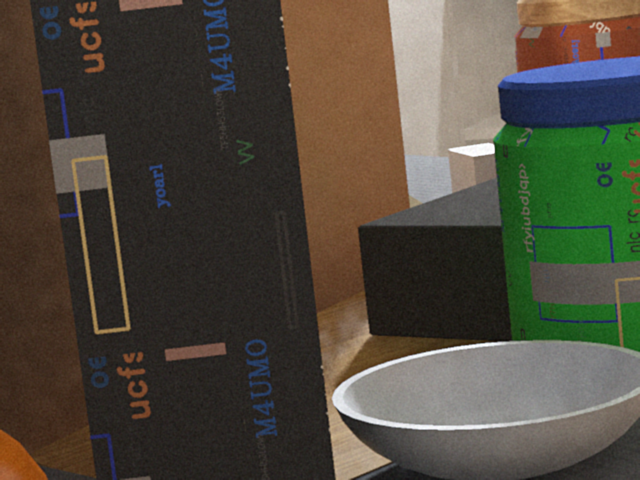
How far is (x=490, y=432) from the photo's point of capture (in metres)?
0.467

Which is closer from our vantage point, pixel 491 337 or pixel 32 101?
pixel 32 101

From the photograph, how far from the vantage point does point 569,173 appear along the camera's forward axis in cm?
55.8

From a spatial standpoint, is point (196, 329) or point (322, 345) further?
point (322, 345)

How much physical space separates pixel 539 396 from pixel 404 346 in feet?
0.427

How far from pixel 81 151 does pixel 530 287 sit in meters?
0.203

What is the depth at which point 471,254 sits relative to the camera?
65.9 cm

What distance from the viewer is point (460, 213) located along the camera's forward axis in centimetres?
68.8

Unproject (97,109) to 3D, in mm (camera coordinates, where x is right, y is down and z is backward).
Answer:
(-54, -31, -424)

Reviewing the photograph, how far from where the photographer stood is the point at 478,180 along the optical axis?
3.112ft

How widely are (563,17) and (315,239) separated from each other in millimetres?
245

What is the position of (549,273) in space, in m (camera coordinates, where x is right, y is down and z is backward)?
(0.075, 0.011, -0.571)

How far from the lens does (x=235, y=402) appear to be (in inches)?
17.20

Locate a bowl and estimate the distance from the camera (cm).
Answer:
(494, 398), 54.9 cm

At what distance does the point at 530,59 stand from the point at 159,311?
0.539 m

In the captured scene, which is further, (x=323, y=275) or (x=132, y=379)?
(x=323, y=275)

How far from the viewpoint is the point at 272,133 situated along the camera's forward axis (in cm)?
42.6

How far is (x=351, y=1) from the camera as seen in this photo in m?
0.778
